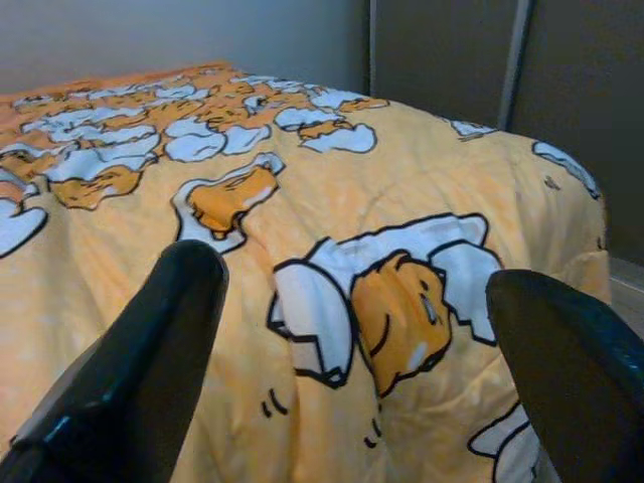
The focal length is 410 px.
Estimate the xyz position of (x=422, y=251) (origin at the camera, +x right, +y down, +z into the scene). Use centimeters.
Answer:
(10.2, 0.9, 43.0)

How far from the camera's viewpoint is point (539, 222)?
501 mm

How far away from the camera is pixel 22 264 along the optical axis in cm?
34.6

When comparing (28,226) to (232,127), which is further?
(232,127)

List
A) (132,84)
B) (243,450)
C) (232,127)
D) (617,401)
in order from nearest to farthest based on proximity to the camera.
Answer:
1. (617,401)
2. (243,450)
3. (232,127)
4. (132,84)

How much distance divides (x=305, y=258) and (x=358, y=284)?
0.055 meters

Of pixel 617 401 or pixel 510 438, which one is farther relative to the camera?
pixel 510 438

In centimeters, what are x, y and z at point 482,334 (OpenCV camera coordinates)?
(16.4, 9.5, 42.6)

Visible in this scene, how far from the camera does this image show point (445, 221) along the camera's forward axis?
0.463 m

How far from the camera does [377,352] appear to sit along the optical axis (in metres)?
0.374

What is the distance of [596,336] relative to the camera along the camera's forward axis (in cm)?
6.7

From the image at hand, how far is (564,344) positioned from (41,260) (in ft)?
1.343

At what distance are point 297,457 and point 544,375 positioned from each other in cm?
30.4

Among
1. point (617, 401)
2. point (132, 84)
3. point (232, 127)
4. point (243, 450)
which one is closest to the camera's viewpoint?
point (617, 401)

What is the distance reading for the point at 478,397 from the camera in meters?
0.415

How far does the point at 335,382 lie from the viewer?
34.1cm

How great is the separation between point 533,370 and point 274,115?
0.766m

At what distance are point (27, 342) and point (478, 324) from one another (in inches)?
15.58

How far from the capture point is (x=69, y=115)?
36.70 inches

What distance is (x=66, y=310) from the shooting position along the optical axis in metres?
0.326

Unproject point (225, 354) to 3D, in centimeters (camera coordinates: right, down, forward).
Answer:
(-7.7, 8.7, 31.9)

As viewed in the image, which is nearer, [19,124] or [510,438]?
[510,438]

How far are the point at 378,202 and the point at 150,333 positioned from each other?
0.427 m
